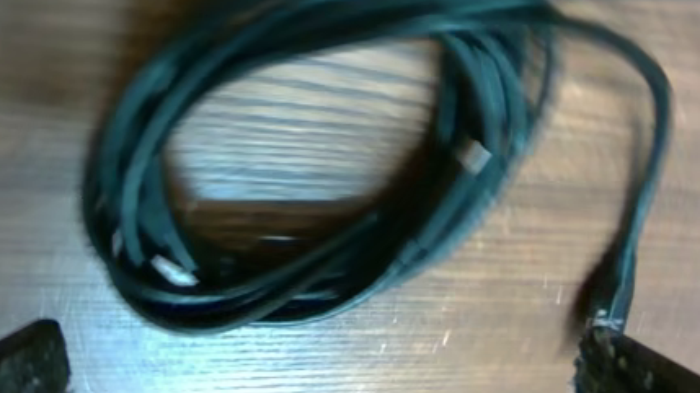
Measure how far the surface at (x=645, y=216) and the surface at (x=447, y=43) are from each other. I need it in centimetres. Number only. 9.9
I'm wondering how far the surface at (x=229, y=369) is from the surface at (x=160, y=49). I need it in centimetres. Number only. 10.0
How far is the surface at (x=95, y=299) from the surface at (x=235, y=312) in centimetres? Number only. 3.9
Answer this for the image: the surface at (x=235, y=312) closer to the camera than the surface at (x=645, y=216)? Answer yes or no. Yes.
Which is closer to the camera if you compare the surface at (x=160, y=49) and the surface at (x=95, y=299)? surface at (x=160, y=49)
In terms of depth, which comes first from the camera: the surface at (x=243, y=95) or the surface at (x=229, y=369)? surface at (x=243, y=95)
The surface at (x=447, y=43): more than 30 cm from the lens or not? Answer yes or no. No.
